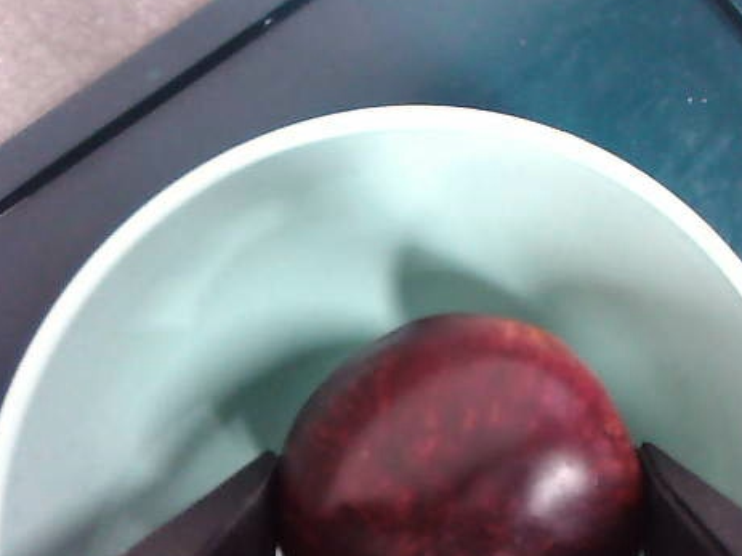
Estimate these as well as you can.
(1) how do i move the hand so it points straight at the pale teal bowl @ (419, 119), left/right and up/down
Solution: 0.8 cm to the left, 5.7 cm up.
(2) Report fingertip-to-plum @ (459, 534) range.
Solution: 3.0 cm.
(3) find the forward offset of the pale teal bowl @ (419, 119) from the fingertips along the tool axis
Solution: 1.0 cm.
